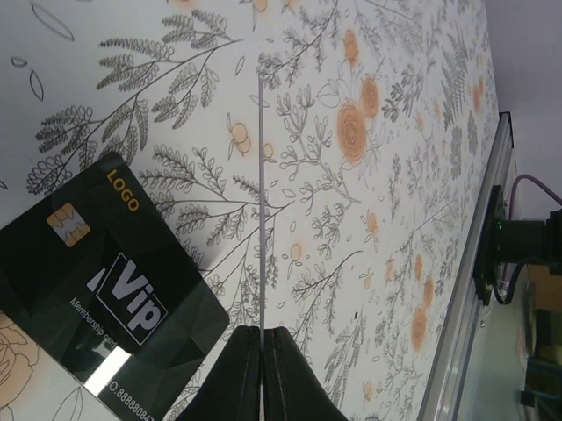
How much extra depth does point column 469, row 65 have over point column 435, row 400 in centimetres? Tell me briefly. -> Roughly 12.9cm farther from the camera.
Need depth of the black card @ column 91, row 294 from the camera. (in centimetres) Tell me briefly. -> 11.3cm, roughly.
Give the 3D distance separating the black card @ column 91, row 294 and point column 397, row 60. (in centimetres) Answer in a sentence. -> I get 29.3cm.
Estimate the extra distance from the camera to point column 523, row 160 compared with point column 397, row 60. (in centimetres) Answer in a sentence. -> The gap is 49.5cm.
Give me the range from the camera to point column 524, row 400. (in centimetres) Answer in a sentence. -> That's 83.7cm.
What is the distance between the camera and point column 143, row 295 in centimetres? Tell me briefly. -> Around 12.7cm.
